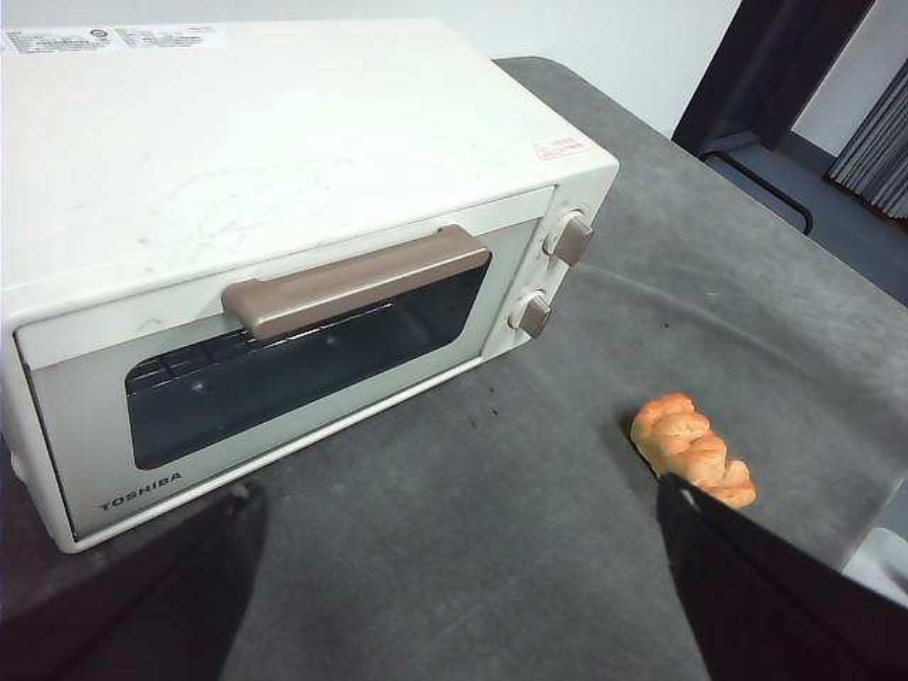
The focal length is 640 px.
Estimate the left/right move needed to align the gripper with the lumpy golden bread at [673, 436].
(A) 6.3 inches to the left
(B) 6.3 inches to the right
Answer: B
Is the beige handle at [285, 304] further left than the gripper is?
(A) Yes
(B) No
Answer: A
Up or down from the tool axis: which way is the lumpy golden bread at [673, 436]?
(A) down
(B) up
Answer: A
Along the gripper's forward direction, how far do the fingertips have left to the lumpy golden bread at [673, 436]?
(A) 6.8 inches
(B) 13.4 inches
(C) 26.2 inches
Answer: B
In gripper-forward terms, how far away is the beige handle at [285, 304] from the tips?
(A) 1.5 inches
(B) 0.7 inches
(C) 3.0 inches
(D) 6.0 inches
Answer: D
